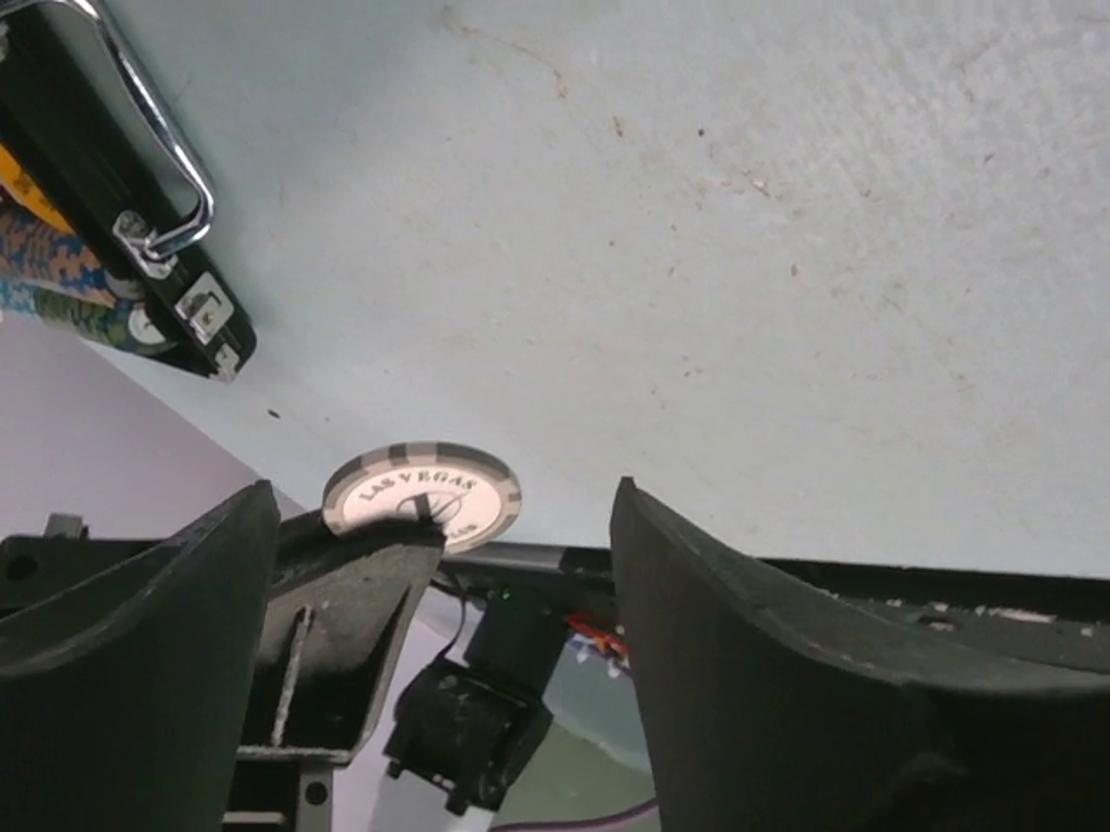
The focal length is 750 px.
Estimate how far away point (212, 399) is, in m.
0.555
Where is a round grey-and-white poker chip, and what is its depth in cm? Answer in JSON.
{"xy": [441, 481], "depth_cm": 14.2}
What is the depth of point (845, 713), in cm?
6.2
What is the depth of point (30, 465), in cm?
63.6
